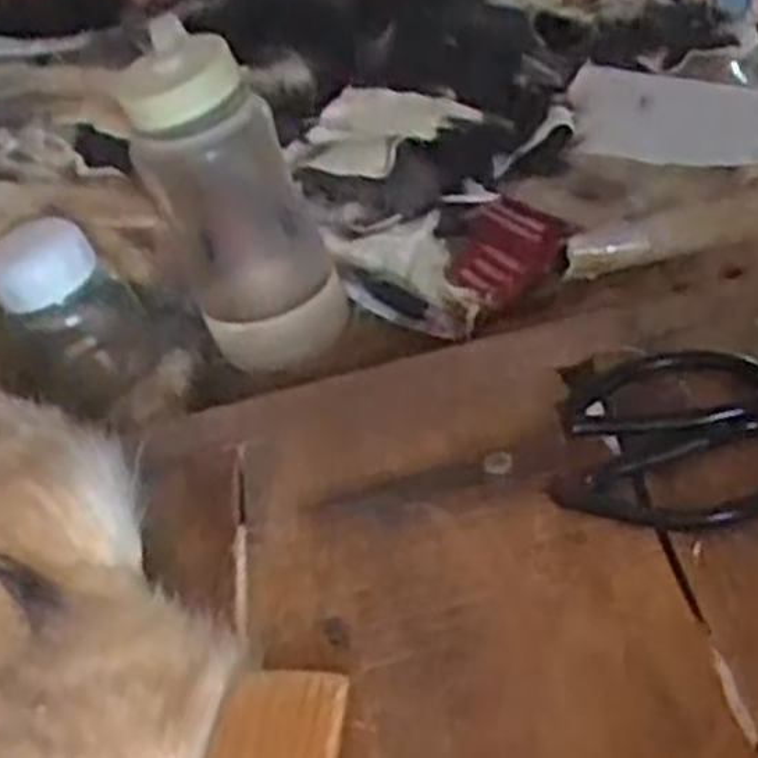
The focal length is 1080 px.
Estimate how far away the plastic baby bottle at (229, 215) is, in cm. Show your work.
Opposite edges: (152, 21), (307, 363)
True size ≈ 22.4 cm
Size in pixels = √((307 − 152)² + (363 − 21)²) = 375 px
Depth = focal length × true size / size in pixels = 1080 × 22.4 / 375 = 64.5 cm
